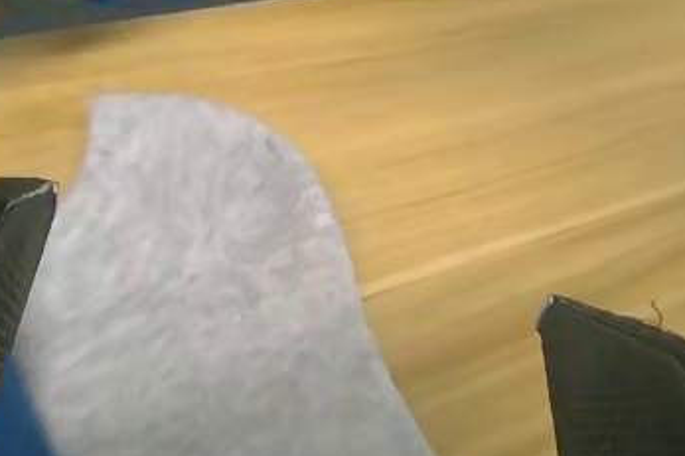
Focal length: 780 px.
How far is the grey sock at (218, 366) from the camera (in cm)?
17.4
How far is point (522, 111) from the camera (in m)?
0.227
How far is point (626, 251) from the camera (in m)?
0.204
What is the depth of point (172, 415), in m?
0.165
